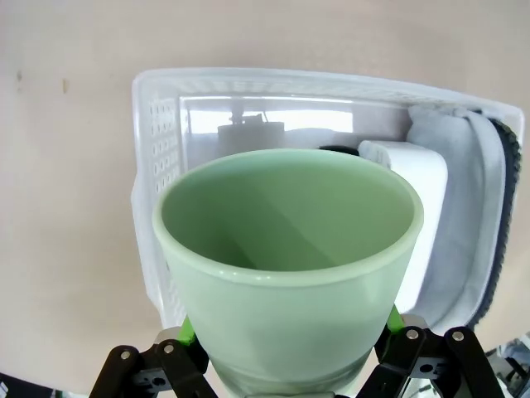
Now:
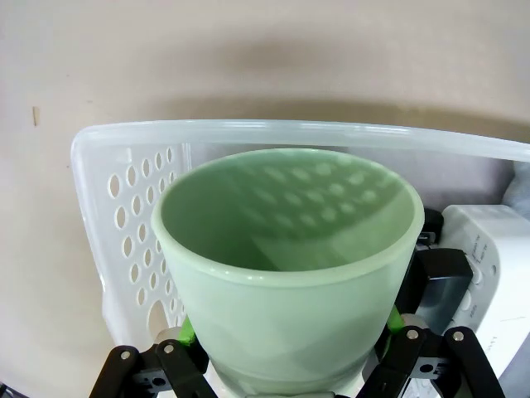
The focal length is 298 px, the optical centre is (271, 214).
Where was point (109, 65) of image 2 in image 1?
[131, 52]
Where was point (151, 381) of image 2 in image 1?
on the gripper
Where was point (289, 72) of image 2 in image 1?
[250, 59]
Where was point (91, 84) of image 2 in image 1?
[116, 64]
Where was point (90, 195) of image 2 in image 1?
[138, 113]
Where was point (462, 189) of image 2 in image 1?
[371, 134]
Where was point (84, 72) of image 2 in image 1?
[110, 55]
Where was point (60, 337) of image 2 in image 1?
[58, 283]
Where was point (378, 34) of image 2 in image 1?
[307, 35]
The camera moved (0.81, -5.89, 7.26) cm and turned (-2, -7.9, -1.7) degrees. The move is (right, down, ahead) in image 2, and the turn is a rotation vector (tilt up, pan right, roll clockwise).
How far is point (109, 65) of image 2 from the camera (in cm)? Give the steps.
Match in image 1: (131, 52)
Lens distortion: too large to triangulate
Depth by eye ≈ 13.2 cm
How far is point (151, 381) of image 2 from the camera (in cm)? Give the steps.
Match in image 1: it moves with the camera, so can't triangulate
Depth by eye ≈ 9.3 cm
